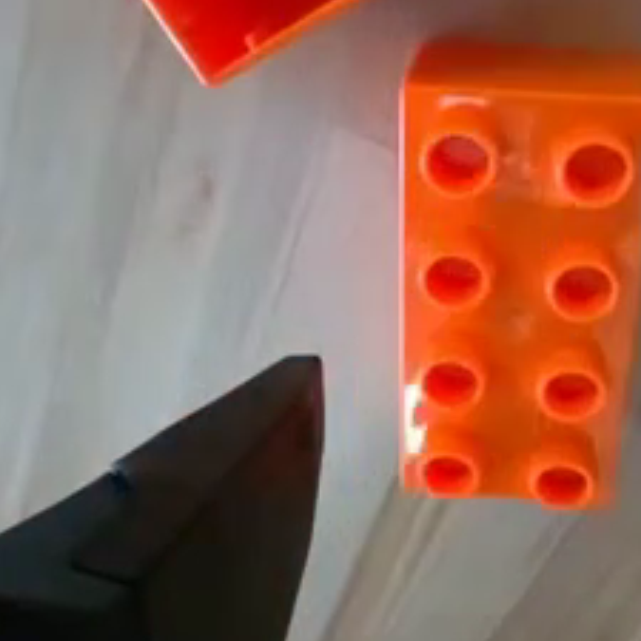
Does dragging the orange-red studded block at pixel (528,123) leftward take it away from the middle of the image?
[a] no
[b] yes
=> a
Does a rightward nudge carry the orange-red studded block at pixel (528,123) away from the centre or toward the centre of the image?
[a] away from the centre
[b] toward the centre
=> a
